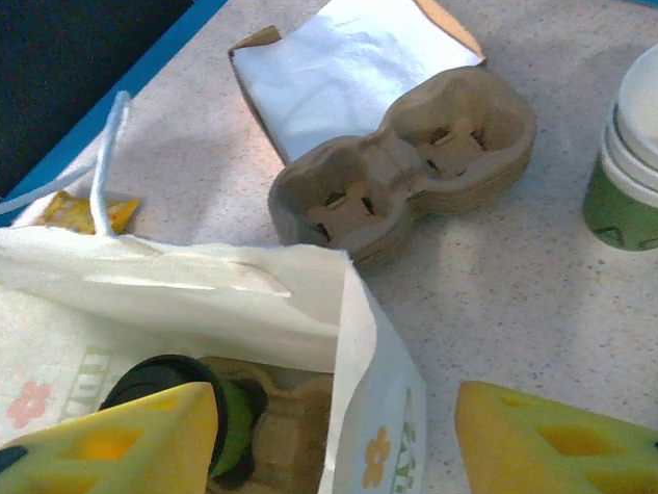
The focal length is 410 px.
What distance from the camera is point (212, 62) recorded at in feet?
1.859

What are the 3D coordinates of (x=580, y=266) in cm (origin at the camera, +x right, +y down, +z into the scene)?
(20.2, 1.6, 32.3)

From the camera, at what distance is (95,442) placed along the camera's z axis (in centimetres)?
7.1

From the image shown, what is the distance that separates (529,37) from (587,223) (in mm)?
226

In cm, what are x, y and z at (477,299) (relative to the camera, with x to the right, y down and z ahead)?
(12.4, 4.3, 33.8)

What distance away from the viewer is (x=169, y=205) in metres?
0.486

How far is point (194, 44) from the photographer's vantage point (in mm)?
597

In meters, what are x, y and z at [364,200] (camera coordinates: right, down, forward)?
(0.031, -0.041, 0.361)

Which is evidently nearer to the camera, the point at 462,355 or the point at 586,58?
the point at 462,355

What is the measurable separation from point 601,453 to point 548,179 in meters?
0.343

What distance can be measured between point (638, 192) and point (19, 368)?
14.68 inches

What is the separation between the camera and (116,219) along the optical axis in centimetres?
46.9

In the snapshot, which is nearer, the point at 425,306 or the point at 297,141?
the point at 425,306

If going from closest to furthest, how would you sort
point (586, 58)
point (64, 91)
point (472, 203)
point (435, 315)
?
1. point (472, 203)
2. point (435, 315)
3. point (586, 58)
4. point (64, 91)

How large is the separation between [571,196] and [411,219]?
14.7 cm

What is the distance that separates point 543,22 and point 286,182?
327 millimetres

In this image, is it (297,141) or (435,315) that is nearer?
(435,315)

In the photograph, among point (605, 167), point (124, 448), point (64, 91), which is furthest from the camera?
point (64, 91)

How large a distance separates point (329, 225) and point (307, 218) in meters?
0.020

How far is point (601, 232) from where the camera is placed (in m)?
0.302

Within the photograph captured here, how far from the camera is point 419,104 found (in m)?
0.337

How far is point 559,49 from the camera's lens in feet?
1.333

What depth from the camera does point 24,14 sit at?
51.7 centimetres
